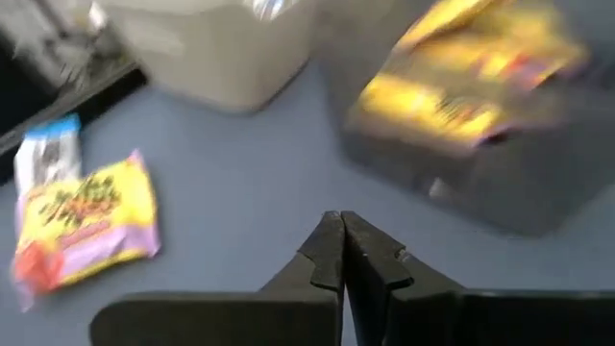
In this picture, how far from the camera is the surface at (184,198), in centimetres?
I'd say 18.6 cm.

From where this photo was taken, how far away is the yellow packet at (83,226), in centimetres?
16.6 cm, roughly.

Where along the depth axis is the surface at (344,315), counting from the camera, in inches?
Maybe 5.1 in.

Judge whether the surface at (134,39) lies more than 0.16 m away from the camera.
Yes

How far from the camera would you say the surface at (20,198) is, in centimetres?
That's 18.1 cm.

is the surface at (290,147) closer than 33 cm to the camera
Yes

